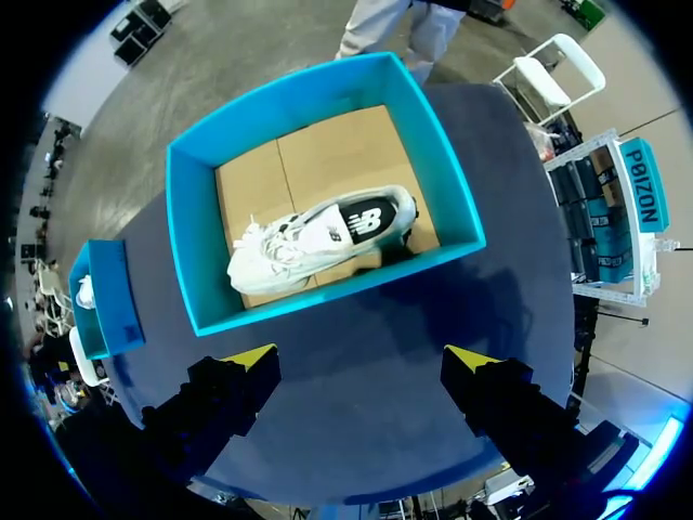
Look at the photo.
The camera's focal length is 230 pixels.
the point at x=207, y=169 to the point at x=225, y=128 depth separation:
69 mm.
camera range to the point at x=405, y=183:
355 mm.
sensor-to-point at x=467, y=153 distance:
354 mm.
